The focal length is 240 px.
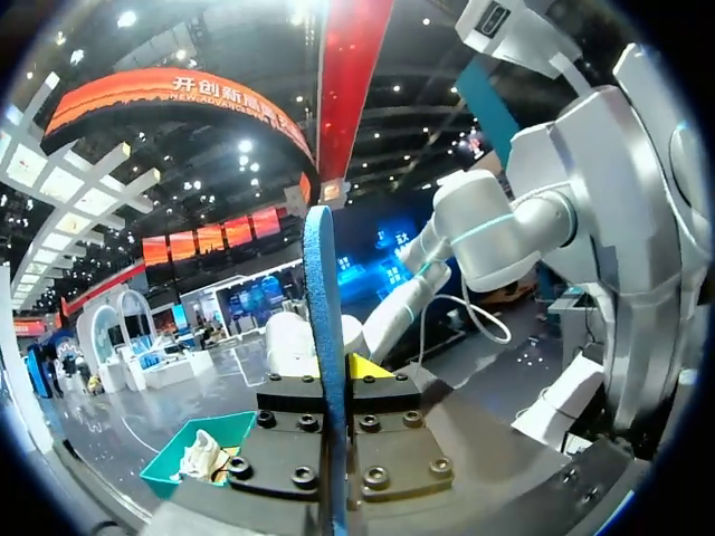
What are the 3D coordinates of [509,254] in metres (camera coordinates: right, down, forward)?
(0.230, -0.019, 0.282)

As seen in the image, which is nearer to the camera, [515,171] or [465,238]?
[465,238]

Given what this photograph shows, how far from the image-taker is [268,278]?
6.71 m

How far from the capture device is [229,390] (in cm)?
311.2

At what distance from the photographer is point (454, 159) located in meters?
6.95

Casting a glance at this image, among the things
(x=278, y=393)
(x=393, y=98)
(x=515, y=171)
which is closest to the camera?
(x=278, y=393)

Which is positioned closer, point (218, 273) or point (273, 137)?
point (273, 137)

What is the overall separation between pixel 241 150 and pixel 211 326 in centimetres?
500.8

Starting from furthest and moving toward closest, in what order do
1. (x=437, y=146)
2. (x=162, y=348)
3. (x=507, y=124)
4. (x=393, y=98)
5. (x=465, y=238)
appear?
(x=437, y=146) > (x=393, y=98) > (x=162, y=348) > (x=507, y=124) > (x=465, y=238)

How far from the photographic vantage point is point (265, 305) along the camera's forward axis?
260.86 inches

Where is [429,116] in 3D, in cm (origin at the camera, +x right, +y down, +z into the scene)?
(238.9, -447.8, 572.2)

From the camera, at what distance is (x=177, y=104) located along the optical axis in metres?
2.07

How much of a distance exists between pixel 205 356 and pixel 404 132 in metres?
8.21

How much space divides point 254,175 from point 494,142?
5831 mm

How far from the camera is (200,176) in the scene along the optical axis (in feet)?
15.85

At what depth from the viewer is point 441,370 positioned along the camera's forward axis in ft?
6.90

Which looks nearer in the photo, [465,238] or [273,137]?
[465,238]

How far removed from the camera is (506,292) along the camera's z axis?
3163 millimetres

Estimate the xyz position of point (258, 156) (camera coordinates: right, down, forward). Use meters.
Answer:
(-2.261, -2.752, 5.152)

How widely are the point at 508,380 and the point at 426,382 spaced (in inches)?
51.55

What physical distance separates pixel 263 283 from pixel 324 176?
11.691ft

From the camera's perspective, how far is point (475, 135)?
5809 mm

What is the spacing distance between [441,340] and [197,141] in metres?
5.83
